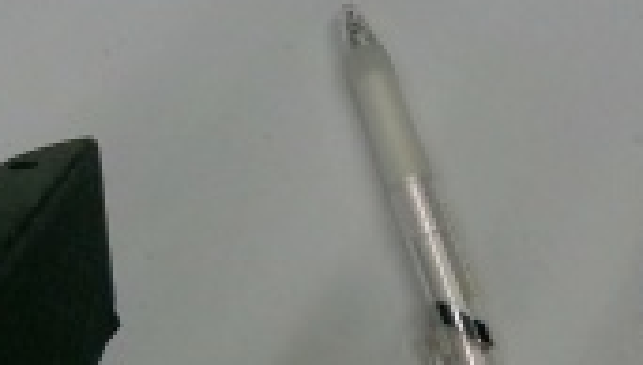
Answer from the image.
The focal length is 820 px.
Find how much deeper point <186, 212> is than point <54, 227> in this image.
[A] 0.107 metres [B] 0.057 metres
[A]
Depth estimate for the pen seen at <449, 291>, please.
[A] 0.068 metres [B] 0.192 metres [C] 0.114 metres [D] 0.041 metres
[B]
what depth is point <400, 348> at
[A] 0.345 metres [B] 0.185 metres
[B]
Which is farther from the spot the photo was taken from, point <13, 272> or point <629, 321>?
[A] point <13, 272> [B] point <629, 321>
[B]
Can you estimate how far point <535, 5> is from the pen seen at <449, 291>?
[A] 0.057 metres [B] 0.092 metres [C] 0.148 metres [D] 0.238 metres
[B]
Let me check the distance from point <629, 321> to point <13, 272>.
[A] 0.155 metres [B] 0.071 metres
[A]
